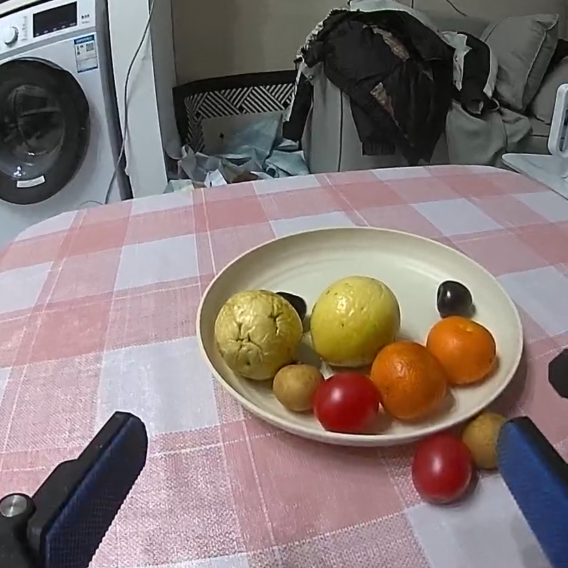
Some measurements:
How wide is the red tomato @ x=346, y=403 from the gripper's point of view? Answer in a sentence. Answer: It measures about 3.2 cm.
Order the small tan-brown round fruit @ x=296, y=387 and the pink-and-white checked cloth @ x=59, y=345 by distance to the camera: which is closest? Tell me briefly. Answer: Looks like the small tan-brown round fruit.
What's the straight distance from the pink-and-white checked cloth @ x=59, y=345 over to the dark plum @ x=454, y=299? Tell me briefly. Answer: Looks like 27.5 cm.
ok so the round cream-coloured plate @ x=497, y=290 and the red tomato @ x=346, y=403, which one is further away from the camera in this shot
Answer in a sentence. Answer: The round cream-coloured plate is deeper.
